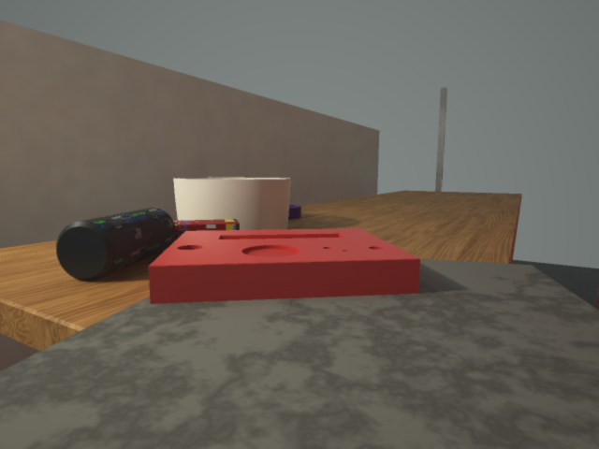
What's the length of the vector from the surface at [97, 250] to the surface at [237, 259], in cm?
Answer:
12.6
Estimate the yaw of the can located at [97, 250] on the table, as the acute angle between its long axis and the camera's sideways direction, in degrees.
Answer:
84
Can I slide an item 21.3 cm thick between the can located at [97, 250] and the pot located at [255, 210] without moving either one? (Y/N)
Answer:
N
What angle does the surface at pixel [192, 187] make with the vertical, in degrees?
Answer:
2
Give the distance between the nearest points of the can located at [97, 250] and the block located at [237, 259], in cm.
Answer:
1.8
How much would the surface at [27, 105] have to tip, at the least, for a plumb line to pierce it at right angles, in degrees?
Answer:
90
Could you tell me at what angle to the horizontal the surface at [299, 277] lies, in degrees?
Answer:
90
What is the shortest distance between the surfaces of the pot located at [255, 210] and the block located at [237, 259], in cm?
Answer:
11.7
